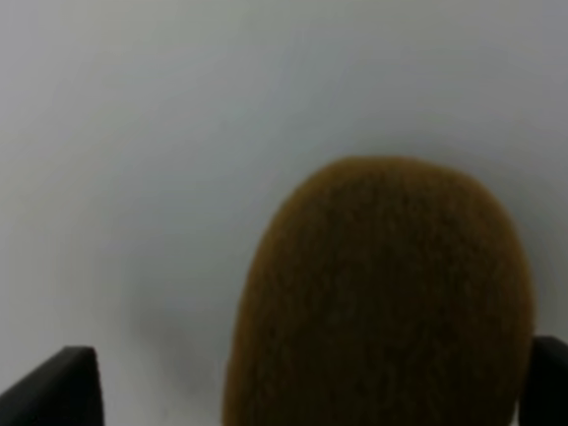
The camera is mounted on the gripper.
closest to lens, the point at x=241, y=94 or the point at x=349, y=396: point at x=349, y=396
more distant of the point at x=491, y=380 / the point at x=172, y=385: point at x=172, y=385
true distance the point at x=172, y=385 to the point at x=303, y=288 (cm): 5.8
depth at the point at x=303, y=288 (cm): 11.8
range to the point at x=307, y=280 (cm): 11.8
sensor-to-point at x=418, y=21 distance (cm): 13.4
